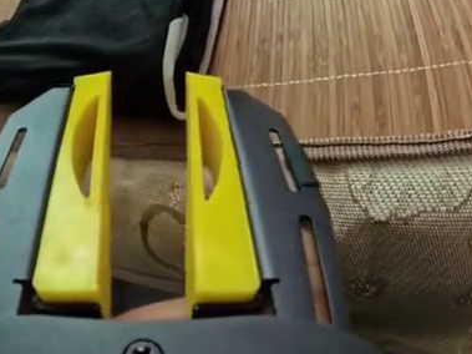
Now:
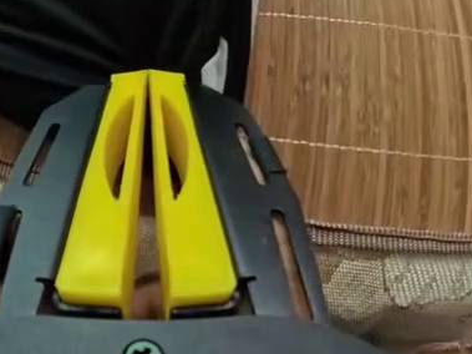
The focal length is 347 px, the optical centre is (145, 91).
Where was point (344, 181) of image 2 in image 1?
[297, 106]
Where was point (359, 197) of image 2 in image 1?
[311, 117]
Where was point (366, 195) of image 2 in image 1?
[318, 114]
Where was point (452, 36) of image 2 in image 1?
out of view
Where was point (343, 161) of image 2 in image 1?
[294, 92]
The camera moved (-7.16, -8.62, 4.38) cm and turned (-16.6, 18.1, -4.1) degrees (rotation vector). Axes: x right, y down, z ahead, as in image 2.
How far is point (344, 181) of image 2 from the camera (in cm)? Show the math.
Same point in image 1: (297, 106)
Lens distortion: too large to triangulate
Depth by eye ≈ 14.9 cm
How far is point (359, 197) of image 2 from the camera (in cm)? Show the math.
Same point in image 1: (311, 117)
Lens distortion: too large to triangulate
Depth by eye ≈ 14.5 cm
